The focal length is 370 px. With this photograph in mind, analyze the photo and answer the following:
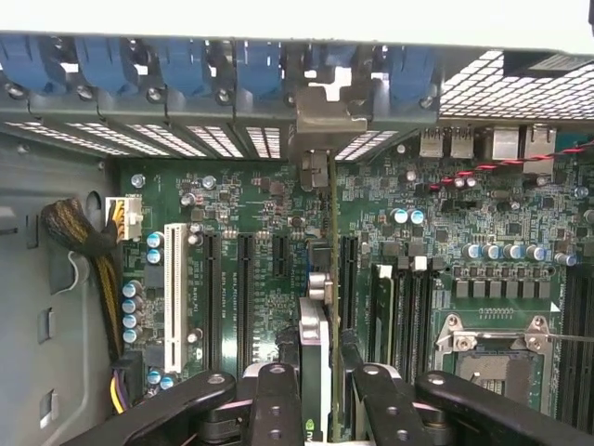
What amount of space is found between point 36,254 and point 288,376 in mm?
124

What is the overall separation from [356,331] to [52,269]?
0.17 meters

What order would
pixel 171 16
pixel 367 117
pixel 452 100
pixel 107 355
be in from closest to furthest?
1. pixel 171 16
2. pixel 367 117
3. pixel 452 100
4. pixel 107 355

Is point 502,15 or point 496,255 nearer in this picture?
point 502,15

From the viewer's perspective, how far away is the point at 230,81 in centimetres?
10.7

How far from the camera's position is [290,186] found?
8.64 inches

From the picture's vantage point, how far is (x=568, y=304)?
0.749 feet

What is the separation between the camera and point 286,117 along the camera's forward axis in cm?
11.2

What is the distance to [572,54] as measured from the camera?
0.236 ft

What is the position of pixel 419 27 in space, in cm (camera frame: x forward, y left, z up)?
(6.8, -2.3, 3.8)

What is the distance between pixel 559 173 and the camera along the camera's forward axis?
0.739ft

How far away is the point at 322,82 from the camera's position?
0.11 m

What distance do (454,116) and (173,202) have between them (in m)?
0.16

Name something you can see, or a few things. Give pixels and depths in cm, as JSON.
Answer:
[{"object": "gpu", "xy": [316, 325], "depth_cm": 13.8}, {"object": "green motherboard", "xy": [260, 231], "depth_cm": 22.0}]

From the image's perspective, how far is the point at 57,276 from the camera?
0.17 m

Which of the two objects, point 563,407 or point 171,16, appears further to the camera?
point 563,407

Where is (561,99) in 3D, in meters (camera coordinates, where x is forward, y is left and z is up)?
(0.154, -0.113, 0.054)

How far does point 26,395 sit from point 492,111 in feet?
0.80
